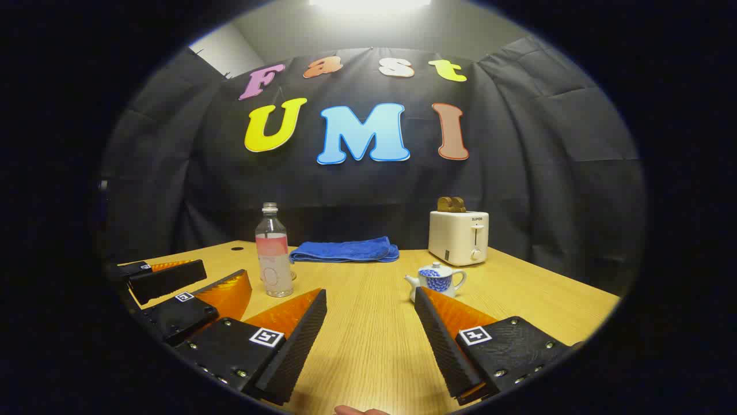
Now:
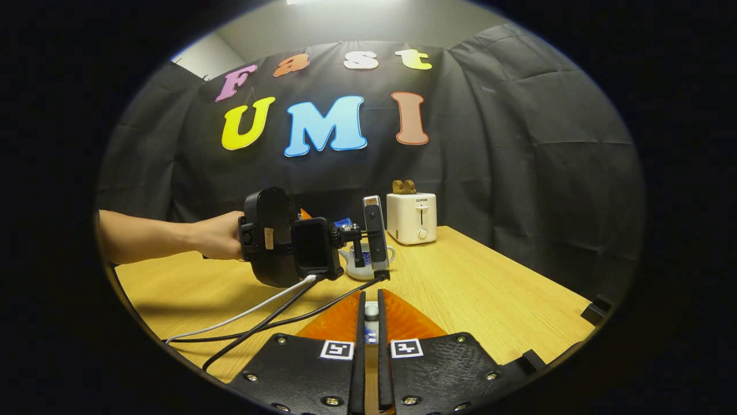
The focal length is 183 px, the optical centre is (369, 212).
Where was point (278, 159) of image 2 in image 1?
[310, 166]
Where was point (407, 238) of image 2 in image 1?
[459, 259]
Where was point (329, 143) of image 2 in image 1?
[368, 152]
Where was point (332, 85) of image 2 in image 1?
[368, 91]
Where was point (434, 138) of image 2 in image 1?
[473, 154]
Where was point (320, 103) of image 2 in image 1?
[357, 108]
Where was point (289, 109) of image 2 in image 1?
[323, 113]
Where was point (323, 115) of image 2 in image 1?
[362, 122]
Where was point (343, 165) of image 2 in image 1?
[382, 177]
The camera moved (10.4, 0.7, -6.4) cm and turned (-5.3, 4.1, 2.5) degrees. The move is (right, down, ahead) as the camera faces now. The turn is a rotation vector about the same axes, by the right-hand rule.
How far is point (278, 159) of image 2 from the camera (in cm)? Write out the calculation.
In image 1: (310, 166)
Lens distortion: too large to triangulate
Depth by eye ≈ 69.1 cm
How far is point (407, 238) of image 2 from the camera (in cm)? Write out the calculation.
In image 1: (459, 259)
Lens distortion: too large to triangulate
Depth by eye ≈ 53.5 cm
